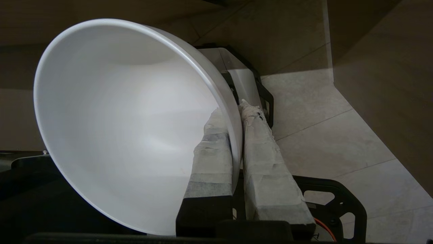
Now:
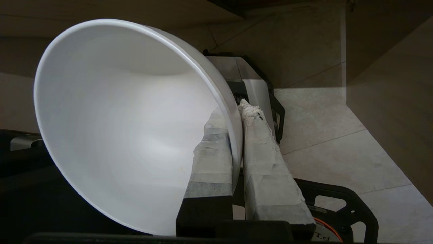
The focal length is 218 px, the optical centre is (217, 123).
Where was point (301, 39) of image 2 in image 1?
[283, 23]
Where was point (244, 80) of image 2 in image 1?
[229, 70]
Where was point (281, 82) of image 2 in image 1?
[268, 69]
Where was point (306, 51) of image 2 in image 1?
[290, 34]
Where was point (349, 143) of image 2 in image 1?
[340, 123]
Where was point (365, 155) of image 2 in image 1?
[356, 133]
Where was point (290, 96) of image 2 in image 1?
[277, 82]
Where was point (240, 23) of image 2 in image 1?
[220, 12]
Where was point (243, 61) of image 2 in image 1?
[227, 52]
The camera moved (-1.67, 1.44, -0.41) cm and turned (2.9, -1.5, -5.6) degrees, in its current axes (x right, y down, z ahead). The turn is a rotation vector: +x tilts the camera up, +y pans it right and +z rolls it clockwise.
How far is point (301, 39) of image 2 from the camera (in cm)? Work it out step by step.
Match in image 1: (283, 23)
Lens distortion: small
Corrected for the turn = (283, 23) rotated by (-2.9, 1.5, 5.6) degrees = (297, 42)
Disparity in x = 297 - 301 = -4 px, too small to triangulate
Depth by eye ≈ 88.2 cm
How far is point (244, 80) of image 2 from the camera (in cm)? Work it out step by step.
Match in image 1: (229, 70)
Lens distortion: small
Corrected for the turn = (229, 70) rotated by (-2.9, 1.5, 5.6) degrees = (239, 83)
Disparity in x = 239 - 244 = -5 px, too small to triangulate
Depth by eye ≈ 82.1 cm
